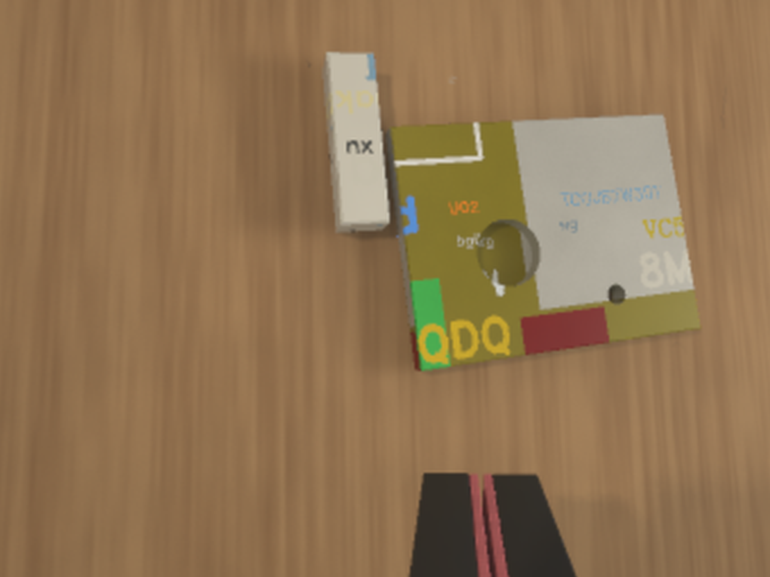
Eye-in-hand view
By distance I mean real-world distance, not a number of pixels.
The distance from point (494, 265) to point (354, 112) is 0.071 metres.
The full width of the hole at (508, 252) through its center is 0.024 metres.
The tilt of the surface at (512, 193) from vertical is 90°.
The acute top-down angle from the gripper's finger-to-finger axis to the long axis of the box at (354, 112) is 83°.
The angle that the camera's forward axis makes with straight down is 11°.
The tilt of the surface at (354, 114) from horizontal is 0°.
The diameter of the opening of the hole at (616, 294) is 0.007 metres.
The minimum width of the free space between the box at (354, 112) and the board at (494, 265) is 0.004 metres.
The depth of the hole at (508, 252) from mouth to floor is 0.007 metres.
